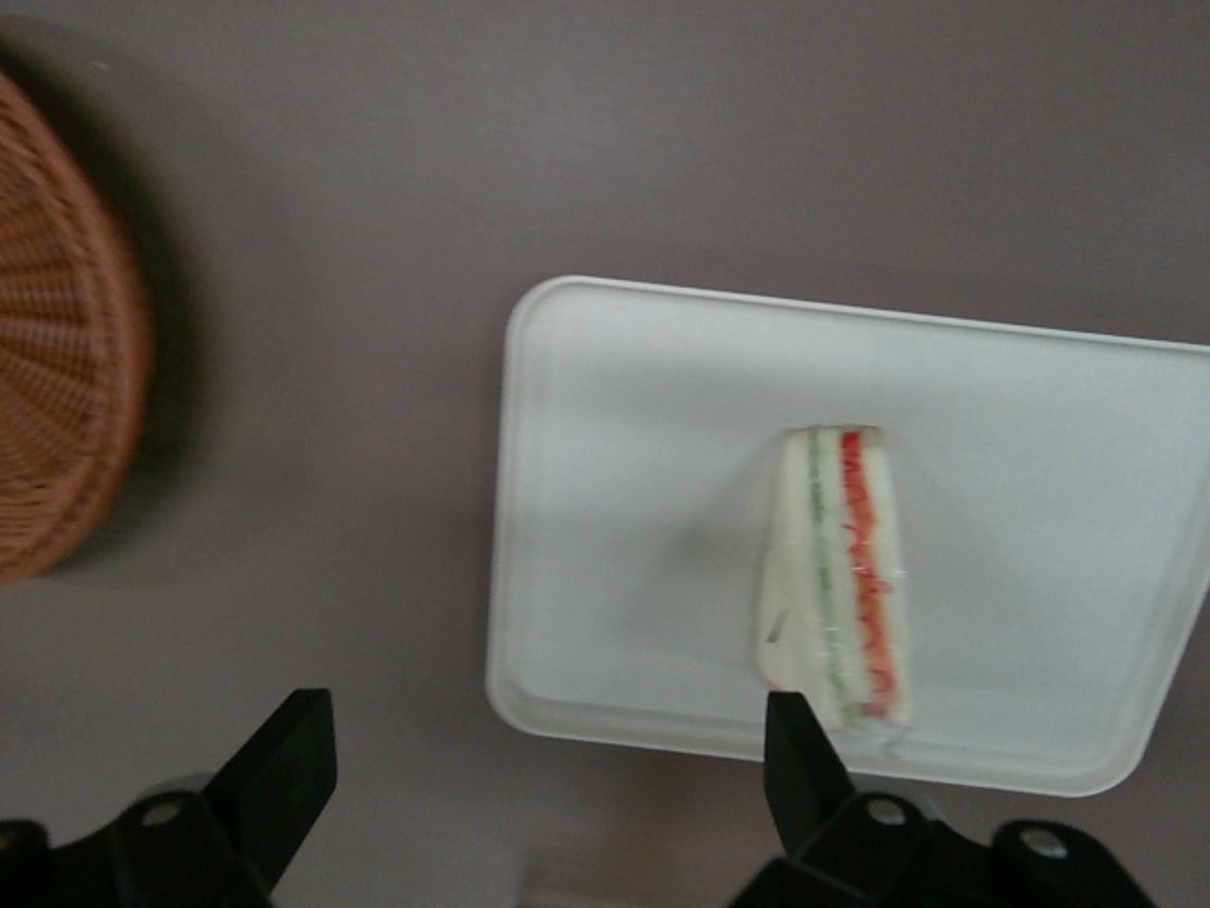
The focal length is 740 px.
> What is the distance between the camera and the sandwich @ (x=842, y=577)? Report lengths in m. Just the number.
0.334
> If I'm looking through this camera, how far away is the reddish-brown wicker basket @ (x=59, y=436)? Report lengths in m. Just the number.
0.390
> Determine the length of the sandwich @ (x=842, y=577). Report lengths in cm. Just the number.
14.9
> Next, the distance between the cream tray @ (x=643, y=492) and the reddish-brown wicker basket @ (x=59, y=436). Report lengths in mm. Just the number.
315
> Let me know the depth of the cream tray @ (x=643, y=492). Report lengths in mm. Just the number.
396
